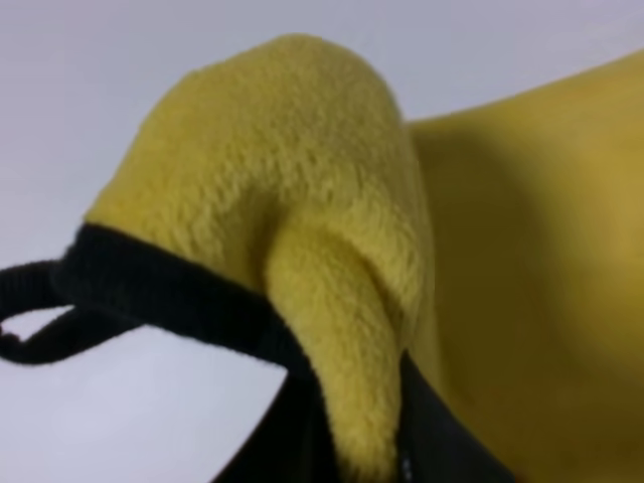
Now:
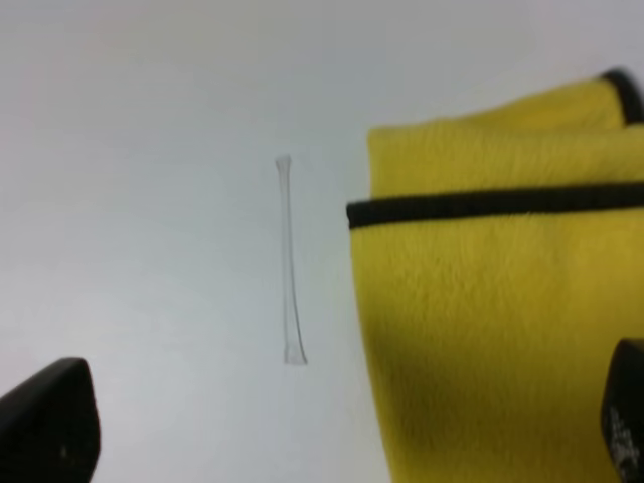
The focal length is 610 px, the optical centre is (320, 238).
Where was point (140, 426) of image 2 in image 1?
[212, 386]
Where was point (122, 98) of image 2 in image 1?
[186, 44]
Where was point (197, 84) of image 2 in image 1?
[266, 28]
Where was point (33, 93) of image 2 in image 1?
[92, 40]
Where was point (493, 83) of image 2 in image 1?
[585, 20]
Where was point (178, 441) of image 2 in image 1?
[254, 401]
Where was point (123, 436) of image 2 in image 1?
[194, 396]
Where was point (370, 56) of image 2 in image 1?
out of view
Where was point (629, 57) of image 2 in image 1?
out of view
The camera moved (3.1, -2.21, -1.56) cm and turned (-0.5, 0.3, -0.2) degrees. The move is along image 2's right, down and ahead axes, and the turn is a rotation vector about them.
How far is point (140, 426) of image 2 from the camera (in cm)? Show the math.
Same point in image 1: (212, 386)
Lens distortion: small
With the camera's turn undone = (212, 386) rotated by (0.5, -0.3, 0.2) degrees = (208, 380)
Parallax in x = 208 - 140 = 68 px
Pixels from centre = 208 - 320 = -112 px
Depth = (focal length × move right - pixels from centre × move ahead) / parallax = (610 × 3.1 - (-112) × (-1.56)) / 68 = (1891 - 174.72) / 68 = 1716.28 / 68 = 25.2 cm
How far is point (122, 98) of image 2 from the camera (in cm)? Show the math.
Same point in image 1: (186, 44)
Lens distortion: small
With the camera's turn undone = (186, 44) rotated by (0.5, -0.3, 0.2) degrees = (183, 37)
Parallax in x = 183 - 122 = 61 px
Pixels from centre = 183 - 320 = -137 px
Depth = (focal length × move right - pixels from centre × move ahead) / parallax = (610 × 3.1 - (-137) × (-1.56)) / 61 = (1891 - 213.72) / 61 = 1677.28 / 61 = 27.5 cm
